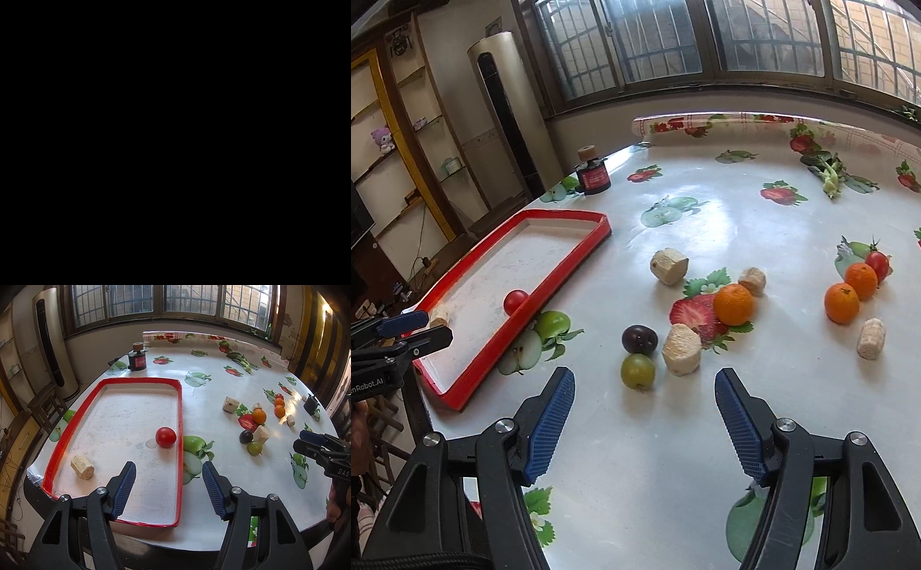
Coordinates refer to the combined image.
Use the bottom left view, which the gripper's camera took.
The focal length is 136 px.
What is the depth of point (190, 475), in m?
0.19
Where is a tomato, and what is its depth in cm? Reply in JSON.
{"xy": [166, 436], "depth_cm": 20.5}
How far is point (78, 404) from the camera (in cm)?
27.1
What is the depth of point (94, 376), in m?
1.71
